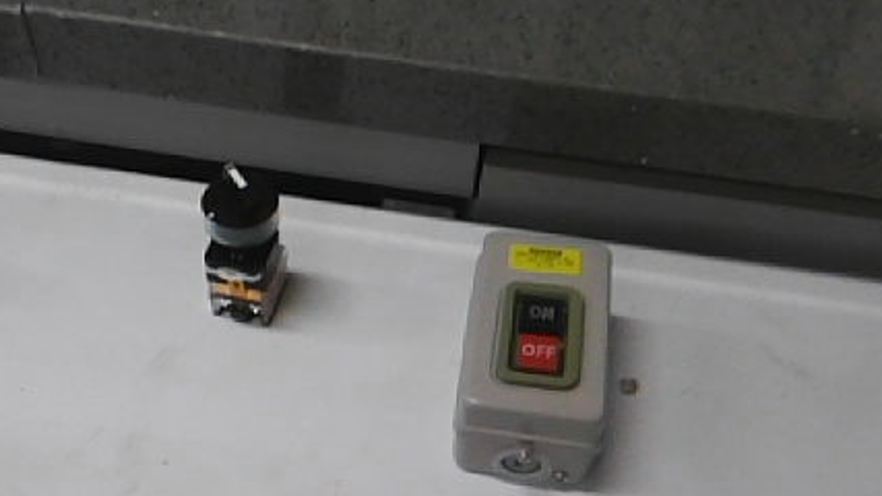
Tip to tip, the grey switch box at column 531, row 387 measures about 4.4 inches.
